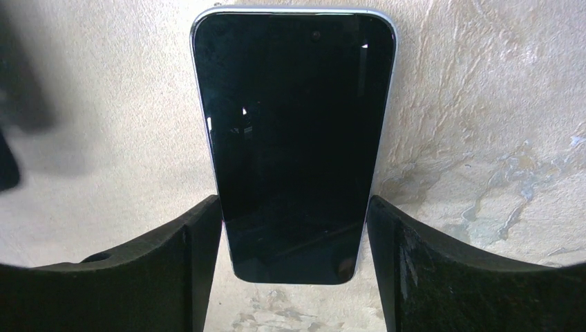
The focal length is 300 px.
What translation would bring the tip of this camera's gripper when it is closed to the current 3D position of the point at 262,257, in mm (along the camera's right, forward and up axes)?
(-18, 12, -32)

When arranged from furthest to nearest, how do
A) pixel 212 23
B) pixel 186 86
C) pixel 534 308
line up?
1. pixel 186 86
2. pixel 212 23
3. pixel 534 308

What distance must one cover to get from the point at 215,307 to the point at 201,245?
14.6 centimetres

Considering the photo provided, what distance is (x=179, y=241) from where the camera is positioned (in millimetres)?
94

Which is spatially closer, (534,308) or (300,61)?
(534,308)

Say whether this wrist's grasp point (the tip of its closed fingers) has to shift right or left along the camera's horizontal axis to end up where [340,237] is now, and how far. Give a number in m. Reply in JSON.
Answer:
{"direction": "right", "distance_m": 0.023}

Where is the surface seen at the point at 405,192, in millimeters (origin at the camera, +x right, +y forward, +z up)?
(52, 145, -10)

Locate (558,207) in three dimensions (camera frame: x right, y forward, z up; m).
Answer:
(0.118, 0.135, -0.016)

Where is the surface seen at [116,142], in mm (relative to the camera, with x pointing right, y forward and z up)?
(-97, 159, 15)

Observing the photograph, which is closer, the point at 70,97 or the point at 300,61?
the point at 300,61

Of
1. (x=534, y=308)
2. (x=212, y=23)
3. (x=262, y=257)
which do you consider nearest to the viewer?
(x=534, y=308)

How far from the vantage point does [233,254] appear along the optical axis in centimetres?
16.1

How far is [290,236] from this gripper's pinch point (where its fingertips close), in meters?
0.018

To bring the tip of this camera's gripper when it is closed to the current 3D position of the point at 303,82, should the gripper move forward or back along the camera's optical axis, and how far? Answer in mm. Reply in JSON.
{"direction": "back", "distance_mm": 38}

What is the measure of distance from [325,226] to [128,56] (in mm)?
119

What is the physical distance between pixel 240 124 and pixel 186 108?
0.036 m

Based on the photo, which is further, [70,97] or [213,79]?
[70,97]

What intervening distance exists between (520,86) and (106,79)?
17.6 cm

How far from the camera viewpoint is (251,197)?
14.1cm

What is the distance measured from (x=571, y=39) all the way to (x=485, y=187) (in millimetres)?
64

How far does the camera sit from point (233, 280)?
0.688ft

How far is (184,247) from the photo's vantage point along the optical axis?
9.8 centimetres

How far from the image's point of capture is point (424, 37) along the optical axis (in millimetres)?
108

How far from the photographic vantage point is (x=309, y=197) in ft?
0.457

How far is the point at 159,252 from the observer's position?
0.081 meters

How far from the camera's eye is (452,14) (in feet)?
0.335

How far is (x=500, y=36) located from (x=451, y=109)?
0.096ft
